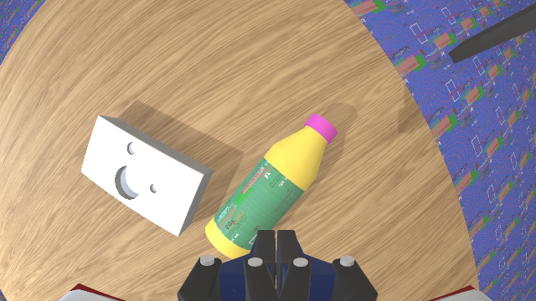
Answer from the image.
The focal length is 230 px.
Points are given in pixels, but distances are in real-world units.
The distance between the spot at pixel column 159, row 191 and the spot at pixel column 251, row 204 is 0.090 meters.
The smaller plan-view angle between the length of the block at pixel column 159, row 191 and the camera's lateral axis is 26°.
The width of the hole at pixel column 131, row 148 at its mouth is 0.013 meters.
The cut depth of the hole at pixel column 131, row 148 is 0.004 meters.
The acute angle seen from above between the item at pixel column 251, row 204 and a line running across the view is 50°.
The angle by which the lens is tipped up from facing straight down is 1°.
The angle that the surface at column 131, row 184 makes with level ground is 0°.
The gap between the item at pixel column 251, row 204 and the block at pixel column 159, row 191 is 0.019 meters.
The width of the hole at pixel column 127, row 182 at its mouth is 0.035 meters.
